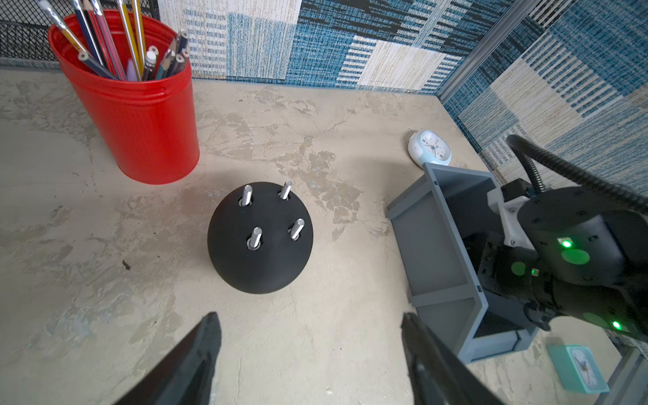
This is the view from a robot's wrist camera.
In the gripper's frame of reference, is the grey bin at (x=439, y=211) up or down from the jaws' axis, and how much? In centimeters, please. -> It's 7.2 cm down.
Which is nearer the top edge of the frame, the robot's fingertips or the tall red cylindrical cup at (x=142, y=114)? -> The tall red cylindrical cup at (x=142, y=114) is closer to the top edge than the robot's fingertips.
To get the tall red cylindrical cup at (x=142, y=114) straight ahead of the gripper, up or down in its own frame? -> Go up.
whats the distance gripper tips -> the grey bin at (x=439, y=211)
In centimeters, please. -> Approximately 28.5 cm.
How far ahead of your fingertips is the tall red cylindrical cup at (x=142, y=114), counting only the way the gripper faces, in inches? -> Approximately 6.8 in.
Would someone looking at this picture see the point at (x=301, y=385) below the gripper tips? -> Yes.
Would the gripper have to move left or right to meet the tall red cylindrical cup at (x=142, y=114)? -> Pretty sure it's left.
